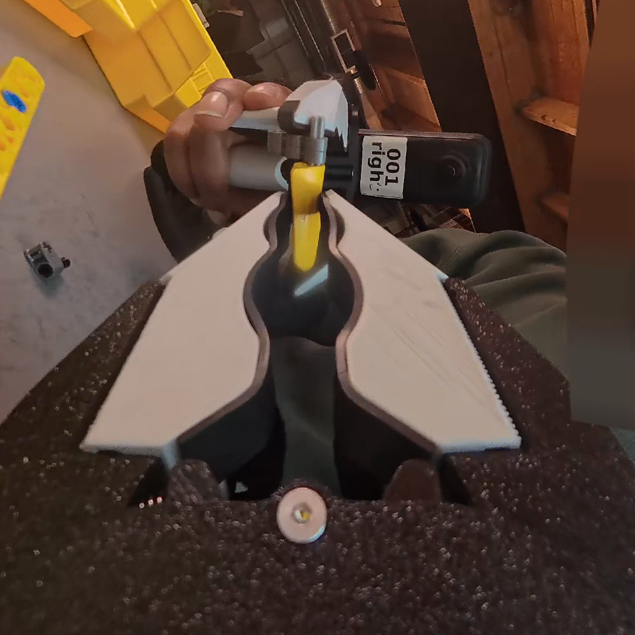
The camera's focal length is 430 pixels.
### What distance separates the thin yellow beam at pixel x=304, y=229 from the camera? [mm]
About 141 mm from the camera.

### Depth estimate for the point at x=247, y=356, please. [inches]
The point at x=247, y=356 sits about 3.2 in away.

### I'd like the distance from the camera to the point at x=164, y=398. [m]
The depth is 0.073 m.

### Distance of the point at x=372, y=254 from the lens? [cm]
10.3 cm or so.

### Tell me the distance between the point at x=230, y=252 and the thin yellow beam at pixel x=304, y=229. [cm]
roughly 4.4 cm

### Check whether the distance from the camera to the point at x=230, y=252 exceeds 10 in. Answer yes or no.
no

